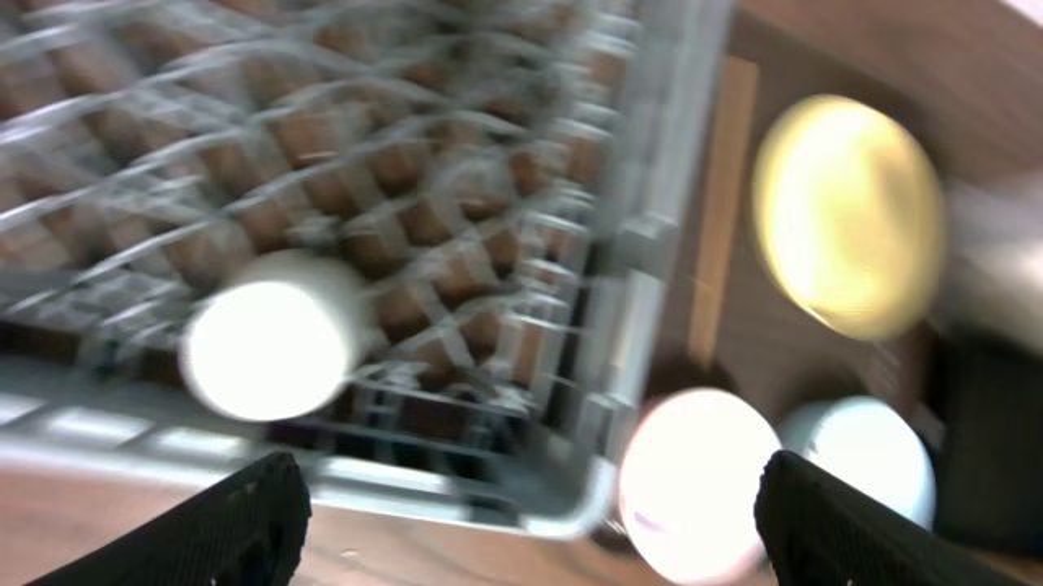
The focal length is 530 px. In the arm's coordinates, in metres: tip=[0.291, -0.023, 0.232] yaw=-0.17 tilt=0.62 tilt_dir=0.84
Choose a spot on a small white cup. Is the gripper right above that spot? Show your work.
Small white cup: at (277, 339)
Going straight down, the gripper lands at: (386, 372)
Gap right in the picture ≈ -0.051 m
Gap up in the picture ≈ 0.022 m
Picture right, in the arm's axes = (cos(yaw), sin(yaw)) = (cos(-0.17), sin(-0.17)) = (0.986, -0.169)
Picture up, in the arm's axes = (-sin(yaw), cos(yaw)) = (0.169, 0.986)
Move = gap right · picture right + gap up · picture up = -0.051 · (0.986, -0.169) + 0.022 · (0.169, 0.986) = (-0.047, 0.030) m
New position = tip + move = (0.291, -0.023) + (-0.047, 0.030) = (0.244, 0.007) m
Distance to move = √((-0.047)² + 0.030²) = 0.056 m
Lined up (within 0.02 m)? 0.056 ≥ 0.02, so no
